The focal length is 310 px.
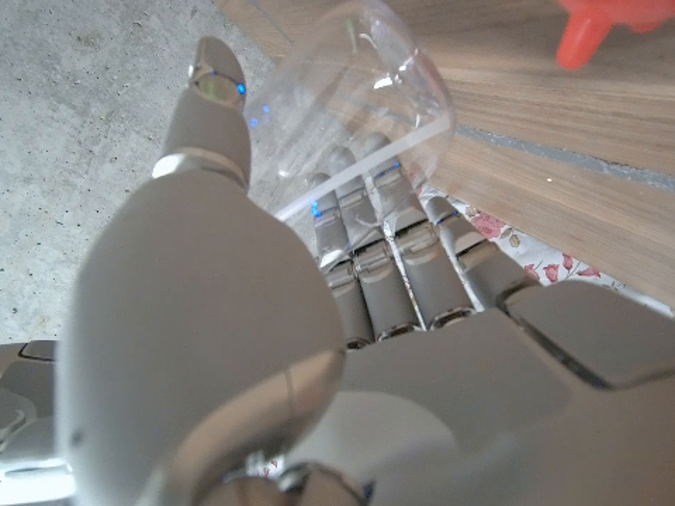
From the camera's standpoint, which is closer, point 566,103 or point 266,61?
point 566,103

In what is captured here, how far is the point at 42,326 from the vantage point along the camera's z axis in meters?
0.710

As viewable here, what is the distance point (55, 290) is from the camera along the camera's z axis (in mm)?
689

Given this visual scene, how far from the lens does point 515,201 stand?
409 mm

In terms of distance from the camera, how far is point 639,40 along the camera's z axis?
0.140 metres

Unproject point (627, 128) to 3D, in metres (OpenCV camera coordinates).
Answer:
(0.168, -0.066, 0.185)

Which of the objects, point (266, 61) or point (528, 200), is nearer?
point (528, 200)

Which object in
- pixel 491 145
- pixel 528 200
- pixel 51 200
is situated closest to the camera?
pixel 491 145

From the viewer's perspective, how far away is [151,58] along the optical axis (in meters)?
0.591

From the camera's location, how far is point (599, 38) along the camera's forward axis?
0.298 ft

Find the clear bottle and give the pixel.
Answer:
[341, 97]

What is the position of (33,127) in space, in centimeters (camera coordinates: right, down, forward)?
(-54.4, -20.6, 55.8)

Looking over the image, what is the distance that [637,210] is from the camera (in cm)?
24.5

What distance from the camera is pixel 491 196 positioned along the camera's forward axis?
46.0 cm

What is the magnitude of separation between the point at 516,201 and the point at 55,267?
885 mm

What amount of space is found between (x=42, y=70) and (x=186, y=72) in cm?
22.6

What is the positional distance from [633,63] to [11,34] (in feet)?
2.566

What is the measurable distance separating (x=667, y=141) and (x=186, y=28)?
27.89 inches
